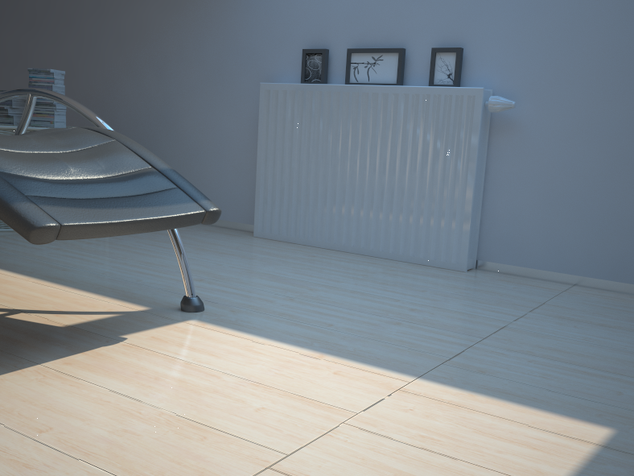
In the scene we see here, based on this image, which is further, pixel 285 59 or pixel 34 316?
pixel 285 59

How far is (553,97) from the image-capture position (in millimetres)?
2991

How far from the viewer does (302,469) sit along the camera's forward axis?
124cm

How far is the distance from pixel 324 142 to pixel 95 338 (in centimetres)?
185

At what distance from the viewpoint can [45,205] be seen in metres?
1.65

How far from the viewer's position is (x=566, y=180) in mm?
2990

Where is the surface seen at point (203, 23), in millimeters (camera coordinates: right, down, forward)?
(-629, -1190, 4003)

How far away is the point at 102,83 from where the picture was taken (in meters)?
4.50

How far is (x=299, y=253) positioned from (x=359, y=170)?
485mm

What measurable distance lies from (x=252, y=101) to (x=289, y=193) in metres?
0.60

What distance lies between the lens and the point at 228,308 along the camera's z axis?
231cm

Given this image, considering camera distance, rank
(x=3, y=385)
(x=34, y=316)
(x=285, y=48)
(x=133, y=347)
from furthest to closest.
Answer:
(x=285, y=48), (x=34, y=316), (x=133, y=347), (x=3, y=385)

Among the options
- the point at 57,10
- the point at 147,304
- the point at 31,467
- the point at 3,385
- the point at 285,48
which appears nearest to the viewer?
the point at 31,467

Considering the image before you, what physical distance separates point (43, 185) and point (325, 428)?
0.91 metres

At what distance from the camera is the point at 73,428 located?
53.5 inches

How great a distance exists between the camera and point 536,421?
152 cm

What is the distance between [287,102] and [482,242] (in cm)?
119

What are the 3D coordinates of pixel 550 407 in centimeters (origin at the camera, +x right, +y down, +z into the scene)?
(53, 38, 160)

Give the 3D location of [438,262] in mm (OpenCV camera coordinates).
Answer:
(550, 109, 3211)

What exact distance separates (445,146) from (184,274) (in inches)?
56.3

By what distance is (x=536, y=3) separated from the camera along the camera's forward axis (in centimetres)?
299

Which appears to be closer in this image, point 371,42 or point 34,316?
point 34,316

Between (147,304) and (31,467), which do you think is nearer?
(31,467)
